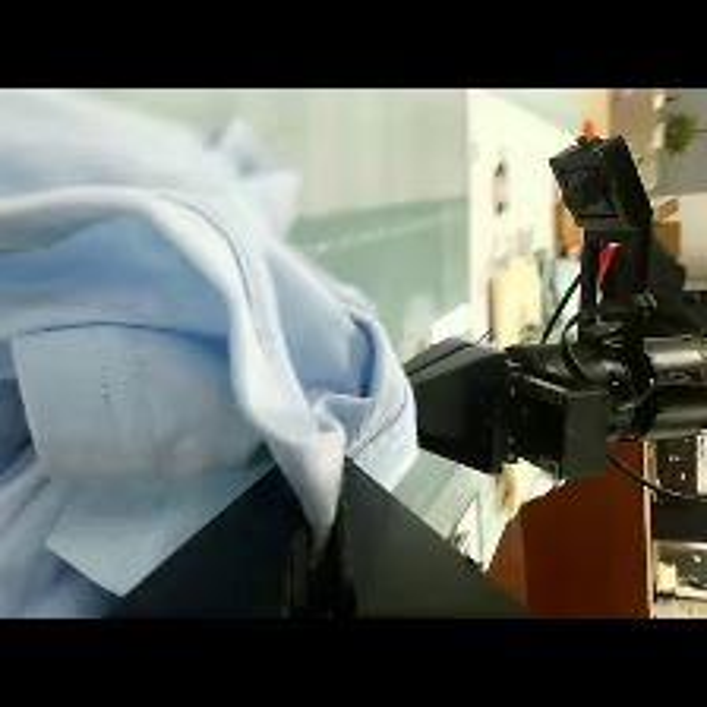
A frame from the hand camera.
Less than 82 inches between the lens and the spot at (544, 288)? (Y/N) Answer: Y.
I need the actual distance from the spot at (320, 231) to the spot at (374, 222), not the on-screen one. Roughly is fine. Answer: 3 inches.
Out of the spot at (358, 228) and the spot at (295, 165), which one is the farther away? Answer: The spot at (358, 228).
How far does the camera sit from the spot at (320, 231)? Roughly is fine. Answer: 17 inches.
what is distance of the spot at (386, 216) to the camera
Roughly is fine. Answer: 20 inches.
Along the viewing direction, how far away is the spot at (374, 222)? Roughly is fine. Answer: 19 inches.
